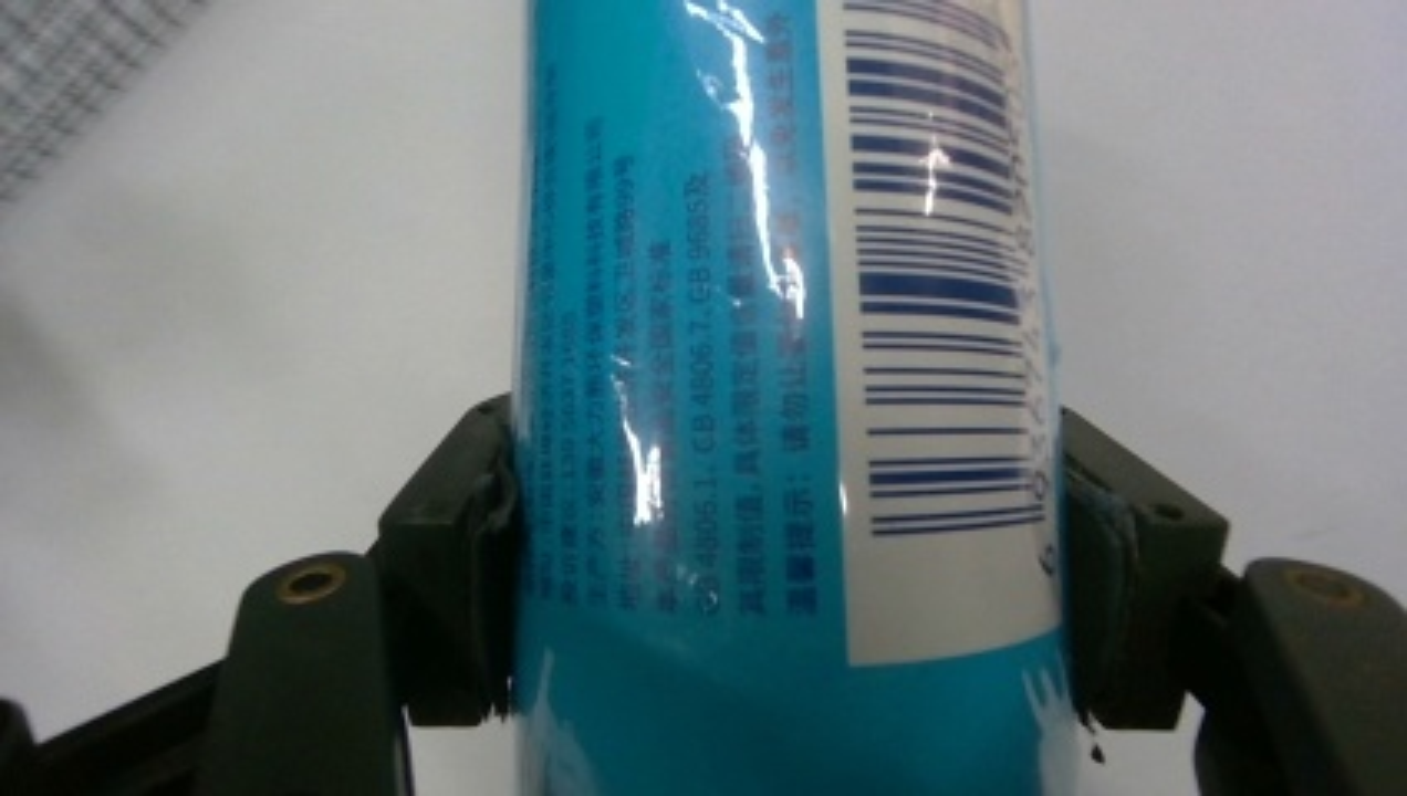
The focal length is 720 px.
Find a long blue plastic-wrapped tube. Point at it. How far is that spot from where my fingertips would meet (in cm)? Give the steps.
Where the fingertips would meet: at (759, 439), depth ≈ 11.2 cm
Long blue plastic-wrapped tube: at (788, 621), depth ≈ 5.9 cm
Forward = object depth − fingertip depth = 5.9 − 11.2 = -5.3 cm
Right of the fingertips ≈ -0.2 cm
Down from the fingertips ≈ 1.2 cm
Distance = √(forward² + right² + down²) = √((-5.3)² + (-0.2)² + 1.2²) = 5.4 cm
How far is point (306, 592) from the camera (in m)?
0.07
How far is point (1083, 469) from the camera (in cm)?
7.7
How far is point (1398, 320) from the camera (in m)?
0.16
